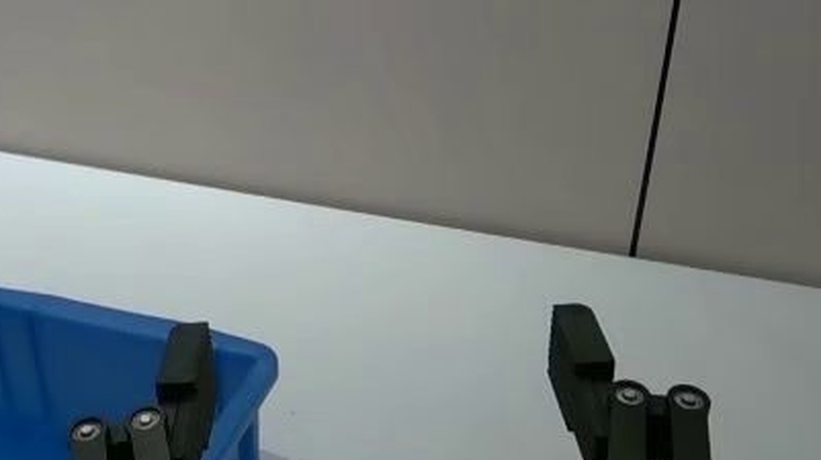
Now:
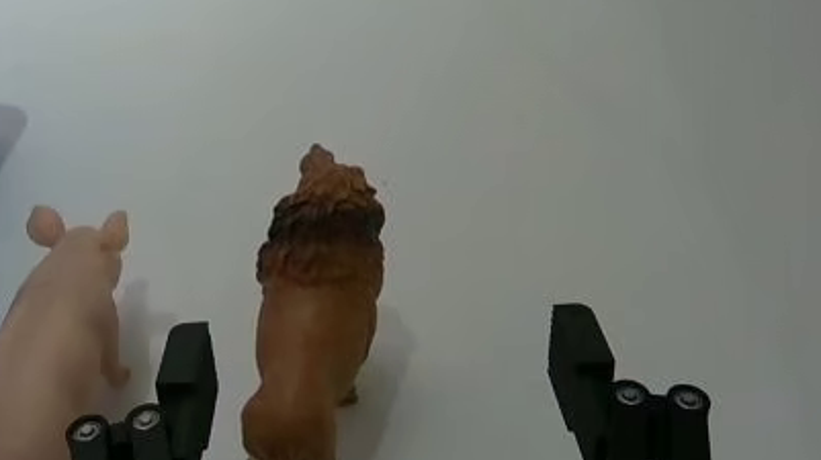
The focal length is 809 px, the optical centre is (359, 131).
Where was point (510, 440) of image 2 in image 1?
out of view
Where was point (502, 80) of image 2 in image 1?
out of view
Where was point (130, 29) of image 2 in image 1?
[387, 385]
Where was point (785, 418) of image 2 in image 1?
out of view
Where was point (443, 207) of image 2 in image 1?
out of view
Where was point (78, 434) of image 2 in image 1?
on the gripper
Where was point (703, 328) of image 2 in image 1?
out of view
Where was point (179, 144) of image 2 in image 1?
out of view
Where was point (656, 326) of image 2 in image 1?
out of view
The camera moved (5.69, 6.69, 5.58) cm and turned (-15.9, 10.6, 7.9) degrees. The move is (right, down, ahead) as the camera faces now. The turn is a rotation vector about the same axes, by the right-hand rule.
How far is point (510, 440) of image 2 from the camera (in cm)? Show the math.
In image 1: out of view, so can't triangulate
Depth by eye: about 23.3 cm
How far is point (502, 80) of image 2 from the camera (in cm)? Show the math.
In image 1: out of view, so can't triangulate
Depth by eye: about 36.9 cm
